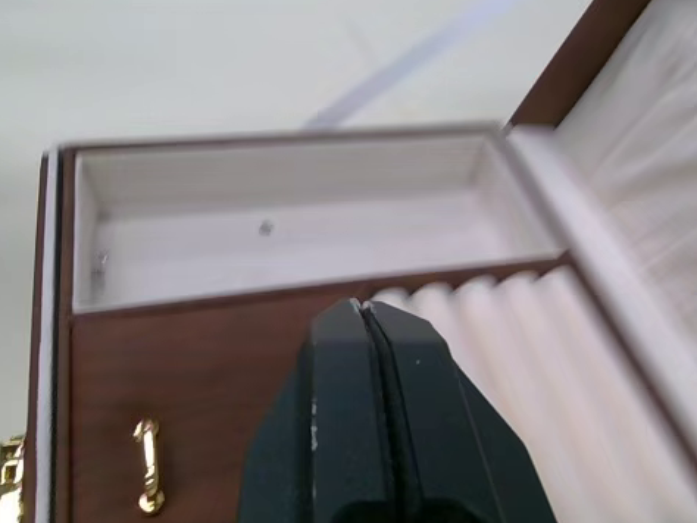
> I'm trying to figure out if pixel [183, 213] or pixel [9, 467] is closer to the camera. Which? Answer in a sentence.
Of pixel [183, 213] and pixel [9, 467], the camera is closer to pixel [9, 467].
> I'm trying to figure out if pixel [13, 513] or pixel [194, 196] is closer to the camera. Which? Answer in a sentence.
Of pixel [13, 513] and pixel [194, 196], the camera is closer to pixel [13, 513].
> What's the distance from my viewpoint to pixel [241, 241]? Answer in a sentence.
Measured from the camera, pixel [241, 241] is 210 millimeters away.
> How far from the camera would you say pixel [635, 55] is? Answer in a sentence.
Pixel [635, 55] lies at roughly 199 millimeters from the camera.
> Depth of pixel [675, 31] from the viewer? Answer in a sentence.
The camera sees pixel [675, 31] at a depth of 187 millimeters.
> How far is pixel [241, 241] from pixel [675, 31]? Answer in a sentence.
The 3D distance between pixel [241, 241] and pixel [675, 31] comes to 159 millimeters.
